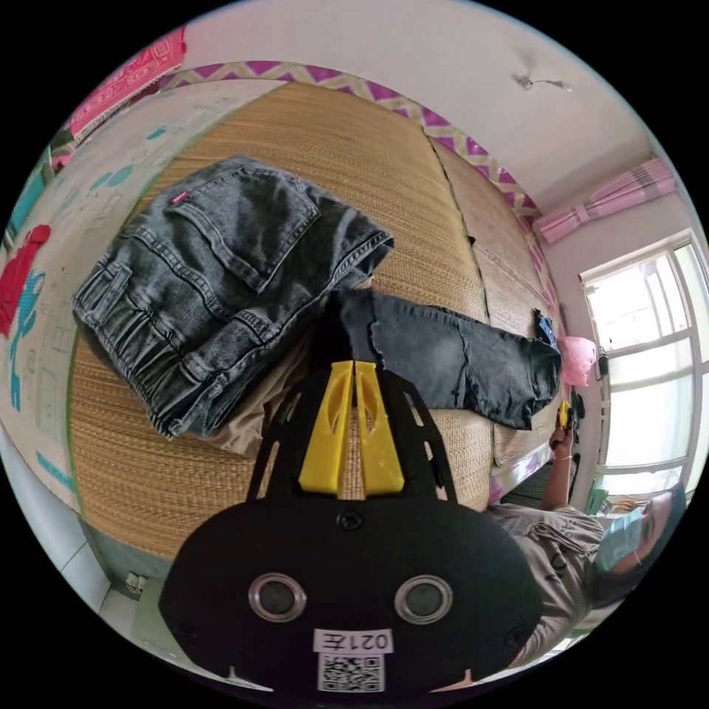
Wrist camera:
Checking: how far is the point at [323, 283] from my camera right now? It's about 28.9 cm away.
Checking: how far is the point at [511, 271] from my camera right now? It's about 98.4 cm away.
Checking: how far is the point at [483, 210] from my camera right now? It's about 103.1 cm away.
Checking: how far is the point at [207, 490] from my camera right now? It's about 29.2 cm away.
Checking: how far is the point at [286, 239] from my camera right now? It's about 27.3 cm away.
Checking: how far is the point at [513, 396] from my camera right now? It's about 72.5 cm away.
